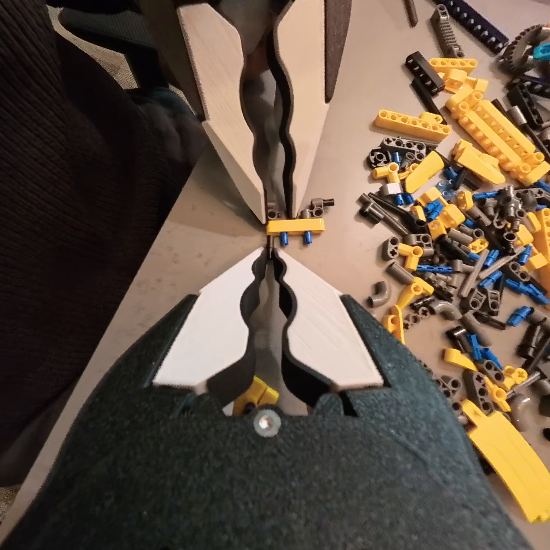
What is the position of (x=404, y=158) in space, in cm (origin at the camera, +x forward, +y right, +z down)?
(17.3, 9.4, -8.5)

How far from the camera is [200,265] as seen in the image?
156 millimetres

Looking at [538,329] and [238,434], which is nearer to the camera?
[238,434]

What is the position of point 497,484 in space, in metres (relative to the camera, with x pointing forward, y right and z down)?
(0.144, 0.133, 0.126)

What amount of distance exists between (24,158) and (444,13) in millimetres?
331

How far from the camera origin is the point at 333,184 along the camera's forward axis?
6.82 inches

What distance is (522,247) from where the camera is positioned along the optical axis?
6.55 inches

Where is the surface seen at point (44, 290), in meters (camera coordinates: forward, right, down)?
(0.159, -0.157, 0.010)

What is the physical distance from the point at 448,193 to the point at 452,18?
6.84 inches

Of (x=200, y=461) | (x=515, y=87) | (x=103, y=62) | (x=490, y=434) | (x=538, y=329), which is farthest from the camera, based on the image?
(x=103, y=62)

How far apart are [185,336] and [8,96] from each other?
0.547 ft

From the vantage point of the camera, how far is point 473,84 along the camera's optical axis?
0.626 ft

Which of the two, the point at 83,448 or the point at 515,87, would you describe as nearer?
the point at 83,448

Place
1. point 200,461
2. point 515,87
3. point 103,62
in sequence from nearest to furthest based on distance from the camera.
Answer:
point 200,461 < point 515,87 < point 103,62

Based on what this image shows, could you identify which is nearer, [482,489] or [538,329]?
[482,489]

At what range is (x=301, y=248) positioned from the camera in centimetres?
16.3

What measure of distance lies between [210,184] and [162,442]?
0.156 meters

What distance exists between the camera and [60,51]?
0.183 metres

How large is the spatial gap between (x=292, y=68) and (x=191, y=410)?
5.91 inches

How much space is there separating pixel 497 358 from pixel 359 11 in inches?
11.63

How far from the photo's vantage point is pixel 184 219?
16.1 cm

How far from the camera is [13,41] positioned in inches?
4.70

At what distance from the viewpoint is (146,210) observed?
0.211 meters
